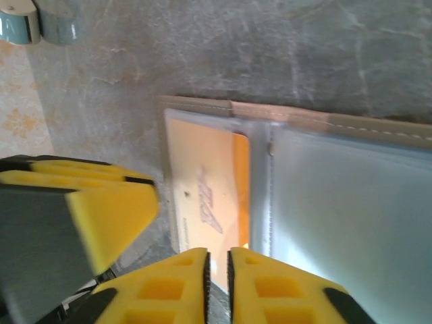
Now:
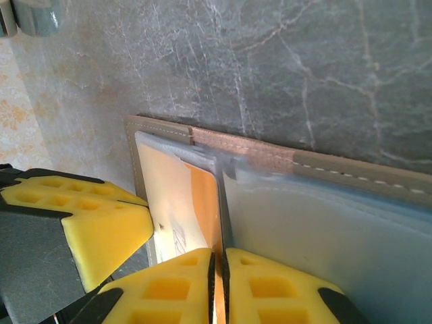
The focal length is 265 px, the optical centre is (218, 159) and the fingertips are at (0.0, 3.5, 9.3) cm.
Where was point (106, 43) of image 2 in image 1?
[148, 35]
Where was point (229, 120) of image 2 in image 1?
[280, 84]
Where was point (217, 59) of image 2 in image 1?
[271, 30]
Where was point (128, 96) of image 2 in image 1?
[168, 81]
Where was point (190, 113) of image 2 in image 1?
[237, 85]
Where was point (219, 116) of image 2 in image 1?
[269, 82]
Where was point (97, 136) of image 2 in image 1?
[124, 129]
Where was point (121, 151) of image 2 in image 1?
[152, 139]
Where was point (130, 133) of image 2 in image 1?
[160, 112]
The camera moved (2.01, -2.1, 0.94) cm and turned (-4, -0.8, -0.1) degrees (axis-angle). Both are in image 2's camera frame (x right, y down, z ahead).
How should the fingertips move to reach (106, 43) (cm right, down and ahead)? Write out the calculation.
Match in image 1: (148, 35)
Lens distortion: small
Without the rotation = (148, 35) rotated by (4, 0.8, 0.1) degrees = (150, 12)
Shift in x = 150 - 106 = 44 px
Pixels from centre = 150 - 218 = -68 px
Depth = (focal length × move right - pixels from centre × move ahead) / shift = (265 × 2.01 - (-68) × 0.94) / 44 = (532.65 - (-63.92)) / 44 = 596.57 / 44 = 13.6 cm
Right of the camera = (x - centre x) × depth / focal length = (106 - 218) × 13.6 / 265 = -5.7 cm
Down from the camera = (y - centre y) × depth / focal length = (43 - 159) × 13.6 / 265 = -6.0 cm
Offset = (right, down, depth) - fingertips = (-5.7, -6.0, 13.6) - (0.0, 3.5, 9.3) = (-5.7, -9.5, 4.3) cm
Would closing now pinch that exact spot? no
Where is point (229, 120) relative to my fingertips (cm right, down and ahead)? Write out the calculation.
Match in image 1: (280, 84)
Lens distortion: small
Without the rotation = (280, 84) rotated by (4, 0.8, 0.1) degrees = (286, 63)
Shift in x = 286 - 229 = 57 px
Pixels from centre = 286 - 218 = 68 px
Depth = (focal length × move right - pixels from centre × move ahead) / shift = (265 × 2.01 - 68 × 0.94) / 57 = (532.65 - 63.92) / 57 = 468.73 / 57 = 8.2 cm
Right of the camera = (x - centre x) × depth / focal length = (229 - 218) × 8.2 / 265 = 0.3 cm
Down from the camera = (y - centre y) × depth / focal length = (120 - 159) × 8.2 / 265 = -1.2 cm
Offset = (right, down, depth) - fingertips = (0.3, -1.2, 8.2) - (0.0, 3.5, 9.3) = (0.3, -4.7, -1.1) cm
Would closing now pinch that exact spot? no
